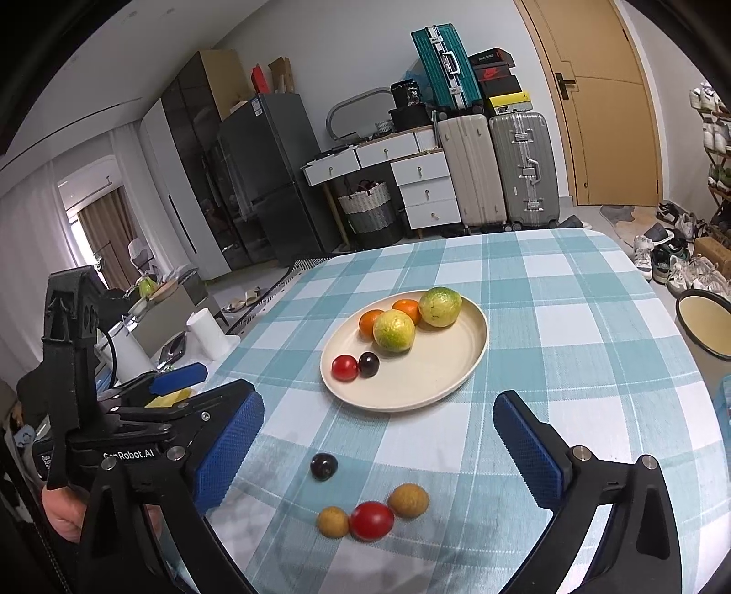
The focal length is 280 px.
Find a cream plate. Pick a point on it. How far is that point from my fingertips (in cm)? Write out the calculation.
Where the fingertips would meet: at (381, 394), depth ≈ 12.9 cm
Cream plate: at (448, 370), depth ≈ 28.8 cm
Forward = object depth - fingertip depth = 28.8 - 12.9 = 15.9 cm
Right of the fingertips ≈ 7.3 cm
Down from the fingertips ≈ 2.0 cm
Total distance = √(forward² + right² + down²) = √(15.9² + 7.3² + 2.0²) = 17.6 cm
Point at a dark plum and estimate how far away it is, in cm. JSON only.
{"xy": [323, 466], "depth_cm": 22.0}
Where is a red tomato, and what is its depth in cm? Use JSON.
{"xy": [371, 520], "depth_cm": 16.0}
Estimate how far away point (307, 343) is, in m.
0.427
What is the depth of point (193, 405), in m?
0.126
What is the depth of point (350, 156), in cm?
162.0
